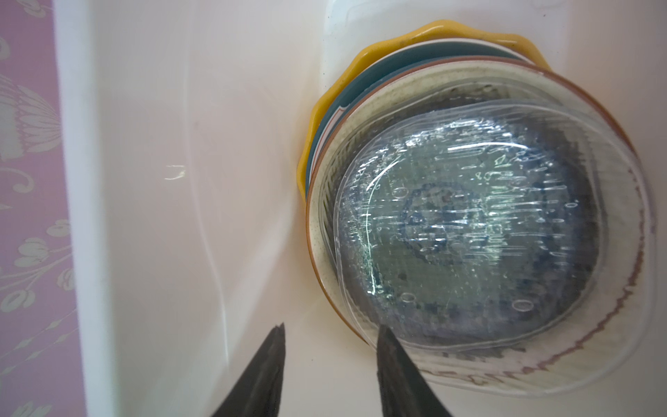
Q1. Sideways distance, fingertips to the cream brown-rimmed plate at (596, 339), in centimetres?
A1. right: 14.0 cm

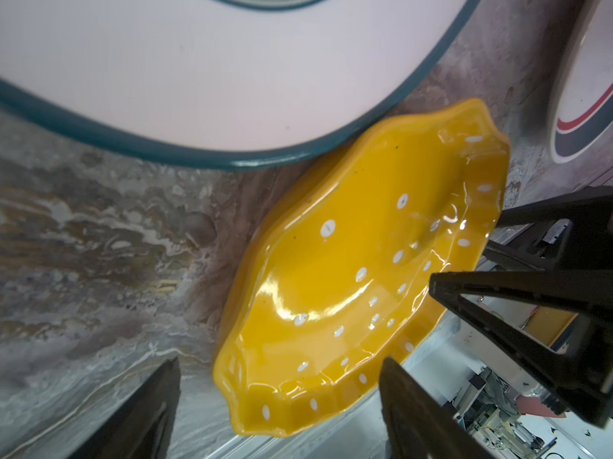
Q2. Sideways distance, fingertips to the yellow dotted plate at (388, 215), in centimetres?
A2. right: 5.6 cm

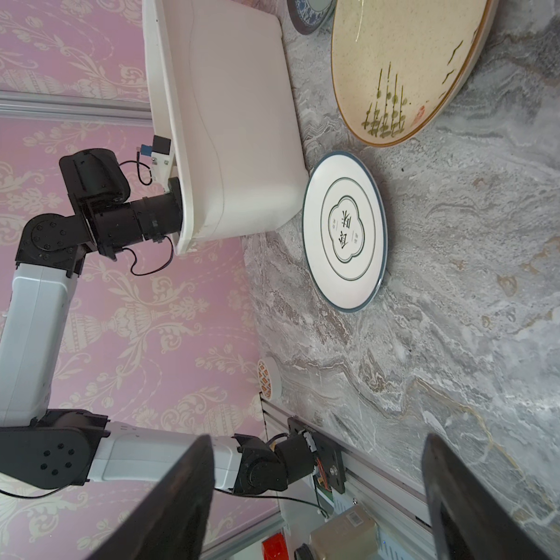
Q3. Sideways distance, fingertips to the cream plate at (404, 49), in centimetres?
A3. right: 7.7 cm

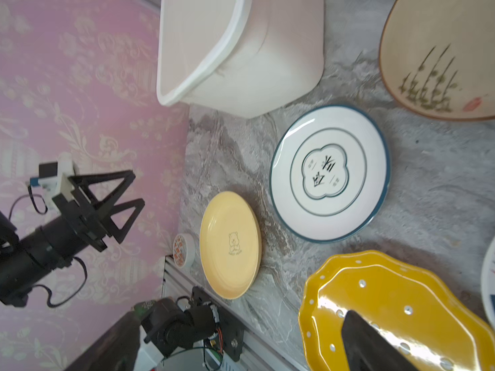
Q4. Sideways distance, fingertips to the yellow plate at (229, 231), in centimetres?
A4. left: 2.1 cm

